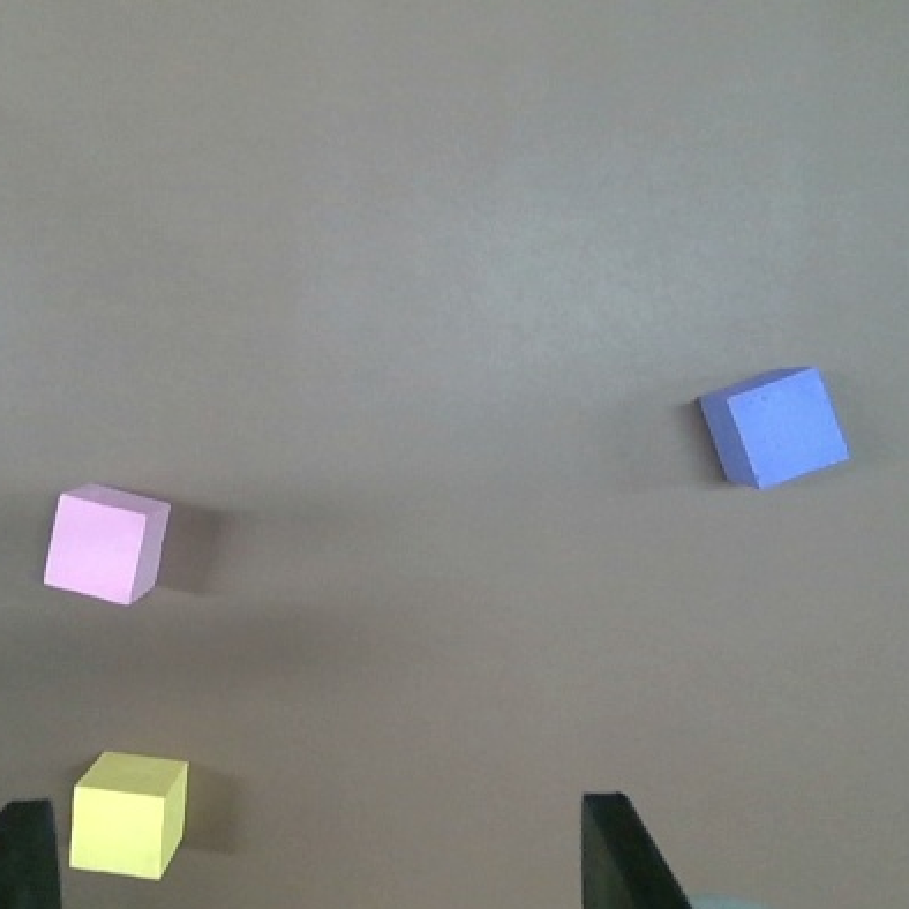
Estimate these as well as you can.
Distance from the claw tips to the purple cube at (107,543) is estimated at 0.439 meters.
